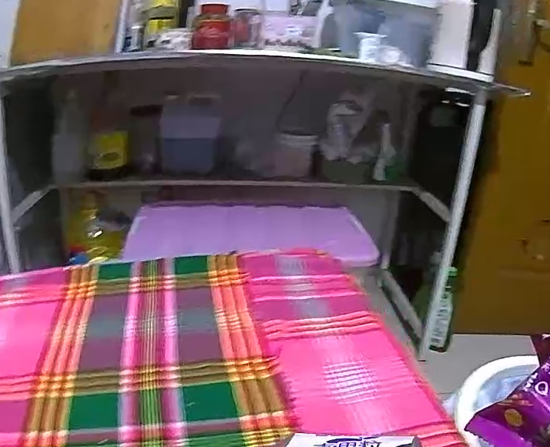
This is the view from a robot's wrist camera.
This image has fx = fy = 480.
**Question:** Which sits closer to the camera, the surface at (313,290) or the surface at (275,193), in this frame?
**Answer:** the surface at (313,290)

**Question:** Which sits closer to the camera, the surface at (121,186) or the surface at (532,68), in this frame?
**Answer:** the surface at (532,68)

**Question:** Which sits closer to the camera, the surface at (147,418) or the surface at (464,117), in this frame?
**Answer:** the surface at (147,418)

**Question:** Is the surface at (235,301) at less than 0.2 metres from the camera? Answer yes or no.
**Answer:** no

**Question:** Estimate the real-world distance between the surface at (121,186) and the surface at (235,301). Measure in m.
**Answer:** 0.972 metres

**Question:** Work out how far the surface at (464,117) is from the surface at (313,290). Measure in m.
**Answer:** 1.107 metres

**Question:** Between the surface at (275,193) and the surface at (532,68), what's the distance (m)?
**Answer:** 0.750 metres

